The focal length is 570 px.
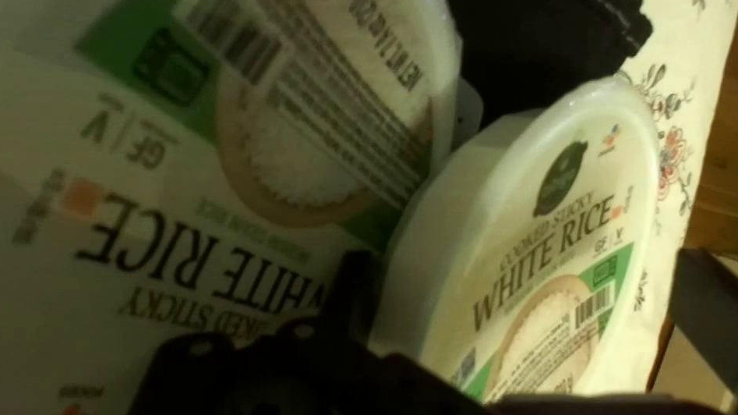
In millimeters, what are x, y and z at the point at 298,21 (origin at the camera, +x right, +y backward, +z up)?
(-13, -110, 35)

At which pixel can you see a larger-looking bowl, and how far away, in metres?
[210, 173], 0.111 metres

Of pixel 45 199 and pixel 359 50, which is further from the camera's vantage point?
pixel 359 50

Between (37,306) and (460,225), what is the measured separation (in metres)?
0.085

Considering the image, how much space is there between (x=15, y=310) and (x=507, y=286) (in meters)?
0.111

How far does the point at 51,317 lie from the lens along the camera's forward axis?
4.04 inches

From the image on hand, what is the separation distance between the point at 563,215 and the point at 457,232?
0.043m

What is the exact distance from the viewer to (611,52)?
0.184 meters

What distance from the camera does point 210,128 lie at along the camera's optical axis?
107 mm

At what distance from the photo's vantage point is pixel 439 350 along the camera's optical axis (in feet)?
0.458

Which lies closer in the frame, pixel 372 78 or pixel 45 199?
pixel 45 199

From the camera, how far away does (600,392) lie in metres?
0.245

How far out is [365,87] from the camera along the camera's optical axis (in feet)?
0.411

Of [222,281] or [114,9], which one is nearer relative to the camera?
[114,9]

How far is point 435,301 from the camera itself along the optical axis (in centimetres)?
13.4

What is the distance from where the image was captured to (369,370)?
0.312 ft

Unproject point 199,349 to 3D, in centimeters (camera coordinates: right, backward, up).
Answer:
(-3.1, -10.9, -2.6)

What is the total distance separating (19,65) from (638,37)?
0.174 meters
